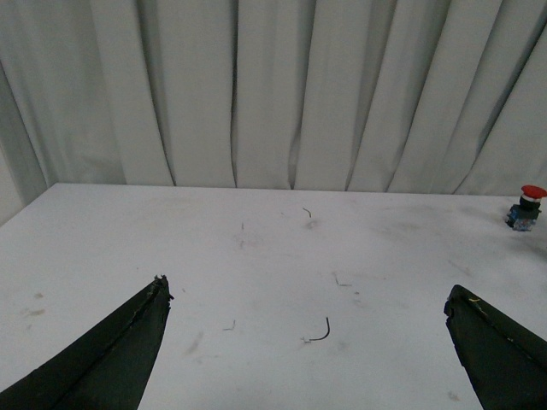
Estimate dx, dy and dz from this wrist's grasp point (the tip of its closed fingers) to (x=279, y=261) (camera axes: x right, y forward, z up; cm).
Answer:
(0.0, 41.0, -5.7)

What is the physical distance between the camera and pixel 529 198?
575mm

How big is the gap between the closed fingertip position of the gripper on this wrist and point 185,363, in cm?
31.2

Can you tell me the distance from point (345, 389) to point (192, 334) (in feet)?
0.582

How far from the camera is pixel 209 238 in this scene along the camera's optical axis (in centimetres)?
55.3

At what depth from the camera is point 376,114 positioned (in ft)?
1.946

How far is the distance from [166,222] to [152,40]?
0.293 m

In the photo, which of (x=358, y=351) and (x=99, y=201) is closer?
(x=358, y=351)

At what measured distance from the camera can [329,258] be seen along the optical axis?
0.522m

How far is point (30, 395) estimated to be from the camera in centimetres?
5.9

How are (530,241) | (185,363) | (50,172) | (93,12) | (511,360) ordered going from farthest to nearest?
1. (50,172)
2. (530,241)
3. (93,12)
4. (185,363)
5. (511,360)

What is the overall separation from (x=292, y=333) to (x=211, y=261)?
0.561 ft

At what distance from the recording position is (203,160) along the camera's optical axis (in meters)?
0.653

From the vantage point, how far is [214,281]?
1.544ft

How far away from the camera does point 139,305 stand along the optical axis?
84mm

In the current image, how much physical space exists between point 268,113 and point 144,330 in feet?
1.803

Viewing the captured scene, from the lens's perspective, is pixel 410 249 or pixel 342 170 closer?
pixel 410 249

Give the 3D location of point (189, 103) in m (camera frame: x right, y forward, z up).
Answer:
(-0.145, 0.582, 0.182)

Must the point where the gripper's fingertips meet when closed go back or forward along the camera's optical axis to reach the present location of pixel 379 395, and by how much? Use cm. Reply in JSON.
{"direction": "forward", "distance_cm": 23.8}

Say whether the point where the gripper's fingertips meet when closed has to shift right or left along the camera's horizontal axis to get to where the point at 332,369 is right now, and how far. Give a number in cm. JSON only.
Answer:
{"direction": "right", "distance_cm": 5.3}

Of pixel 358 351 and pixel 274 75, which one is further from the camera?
pixel 274 75

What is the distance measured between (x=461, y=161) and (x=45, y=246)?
0.745 meters

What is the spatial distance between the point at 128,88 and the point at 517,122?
0.676 m

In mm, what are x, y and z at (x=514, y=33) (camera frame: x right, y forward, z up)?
(367, 516, 269)

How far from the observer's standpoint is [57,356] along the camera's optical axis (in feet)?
0.222

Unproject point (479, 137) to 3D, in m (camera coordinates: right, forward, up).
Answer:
(0.380, 0.624, 0.134)

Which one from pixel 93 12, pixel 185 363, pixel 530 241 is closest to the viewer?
pixel 185 363
